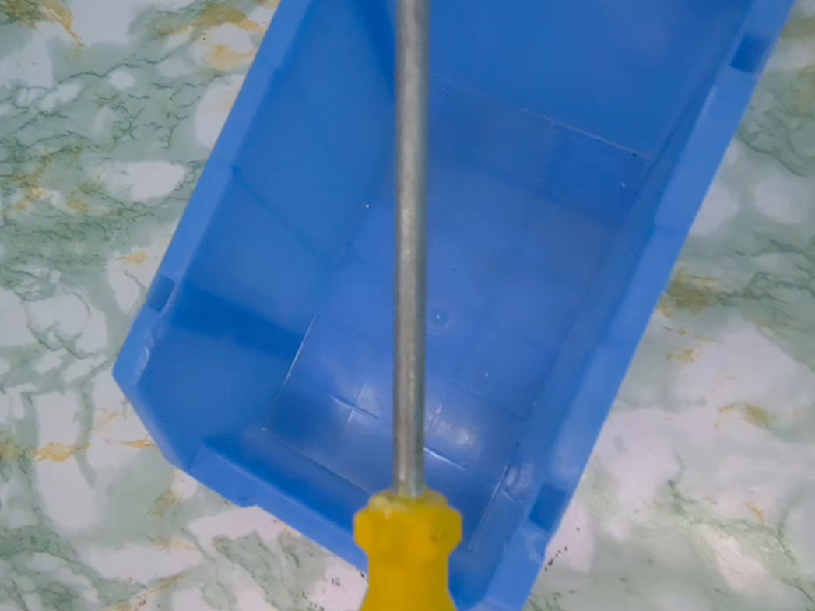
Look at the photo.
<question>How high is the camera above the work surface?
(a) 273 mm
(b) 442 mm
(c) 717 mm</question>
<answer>(a) 273 mm</answer>
